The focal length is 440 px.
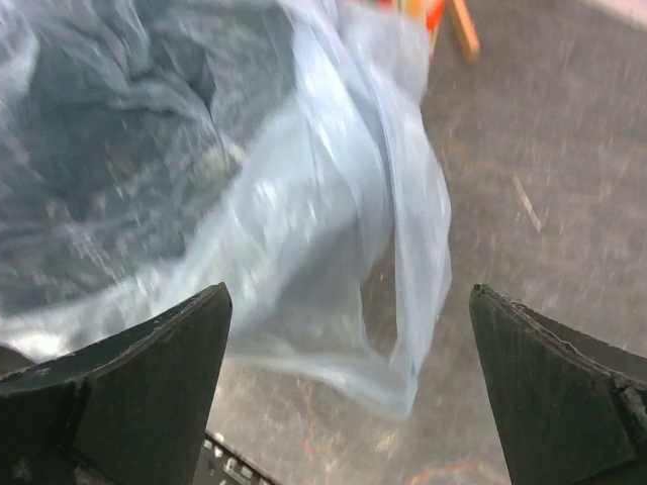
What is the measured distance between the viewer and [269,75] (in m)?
0.308

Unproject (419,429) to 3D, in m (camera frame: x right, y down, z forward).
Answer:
(0.094, 0.184, 0.421)

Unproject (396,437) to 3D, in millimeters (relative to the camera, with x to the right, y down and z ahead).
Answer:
(72, 190, 420)

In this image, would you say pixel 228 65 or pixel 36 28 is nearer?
pixel 36 28

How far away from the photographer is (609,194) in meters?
0.479

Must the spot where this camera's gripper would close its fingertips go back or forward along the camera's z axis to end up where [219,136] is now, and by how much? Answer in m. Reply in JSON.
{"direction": "forward", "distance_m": 0.166}

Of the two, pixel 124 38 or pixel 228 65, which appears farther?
pixel 228 65

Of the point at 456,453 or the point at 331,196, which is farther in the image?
the point at 456,453

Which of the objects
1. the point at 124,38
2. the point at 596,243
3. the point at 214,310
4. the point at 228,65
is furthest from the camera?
the point at 596,243

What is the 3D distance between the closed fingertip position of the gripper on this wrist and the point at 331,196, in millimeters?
62

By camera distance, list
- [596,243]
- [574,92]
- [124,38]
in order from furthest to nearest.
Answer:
[574,92]
[596,243]
[124,38]

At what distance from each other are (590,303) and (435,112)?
10.96 inches

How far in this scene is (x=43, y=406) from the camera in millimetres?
63

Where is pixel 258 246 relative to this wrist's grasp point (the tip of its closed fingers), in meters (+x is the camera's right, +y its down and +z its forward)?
(-0.039, -0.016, 0.058)

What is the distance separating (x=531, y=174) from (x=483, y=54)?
17.2 centimetres

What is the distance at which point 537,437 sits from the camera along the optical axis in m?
0.093

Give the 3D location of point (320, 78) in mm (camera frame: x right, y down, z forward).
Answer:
(-1, -73, 195)

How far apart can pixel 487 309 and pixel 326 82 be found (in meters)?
0.122

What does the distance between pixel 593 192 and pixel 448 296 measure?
21.4 cm

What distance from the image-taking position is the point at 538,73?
529 millimetres

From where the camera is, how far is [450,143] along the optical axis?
1.661 feet

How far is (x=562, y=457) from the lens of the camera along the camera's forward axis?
0.081 meters

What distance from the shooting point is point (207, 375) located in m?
0.128

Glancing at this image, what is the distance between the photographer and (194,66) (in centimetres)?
30.1

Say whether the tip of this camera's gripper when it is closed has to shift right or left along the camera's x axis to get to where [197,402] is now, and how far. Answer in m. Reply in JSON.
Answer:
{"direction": "left", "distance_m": 0.043}

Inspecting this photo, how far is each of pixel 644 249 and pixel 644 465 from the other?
1.661 ft

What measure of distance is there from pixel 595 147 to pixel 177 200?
1.549ft
